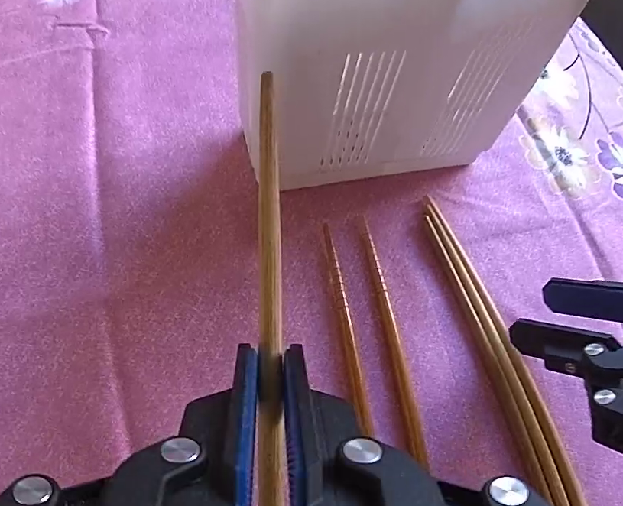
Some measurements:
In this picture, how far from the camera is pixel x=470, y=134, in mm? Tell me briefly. The estimated depth of pixel x=470, y=134 from the camera is 226 mm.
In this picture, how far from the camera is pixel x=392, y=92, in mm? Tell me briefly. The estimated depth of pixel x=392, y=92 from the camera is 180 mm.
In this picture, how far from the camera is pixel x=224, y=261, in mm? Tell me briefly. The estimated depth of pixel x=224, y=261 from the camera is 219 mm.
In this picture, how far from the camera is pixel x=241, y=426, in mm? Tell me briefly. The estimated depth of pixel x=241, y=426 from the camera is 88 mm.
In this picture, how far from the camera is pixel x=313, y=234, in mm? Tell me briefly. The estimated depth of pixel x=313, y=234 from the camera is 231 mm.
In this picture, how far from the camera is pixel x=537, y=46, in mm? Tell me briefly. The estimated depth of pixel x=537, y=46 from the camera is 169 mm.
